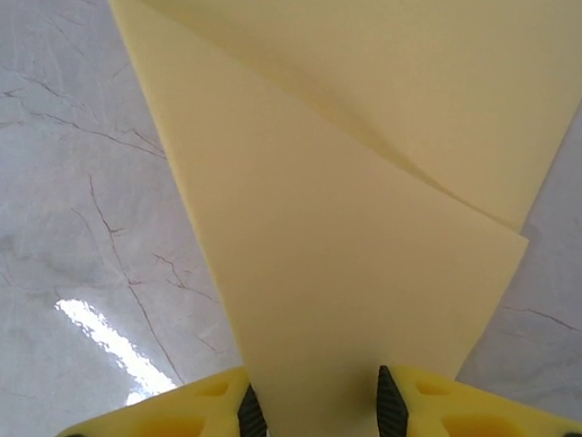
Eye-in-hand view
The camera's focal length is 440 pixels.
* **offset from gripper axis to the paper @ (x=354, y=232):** Right 0.3 in / up 0.9 in.
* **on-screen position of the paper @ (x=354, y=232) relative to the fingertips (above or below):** Above.
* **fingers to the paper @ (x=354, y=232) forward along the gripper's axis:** 1.0 in.
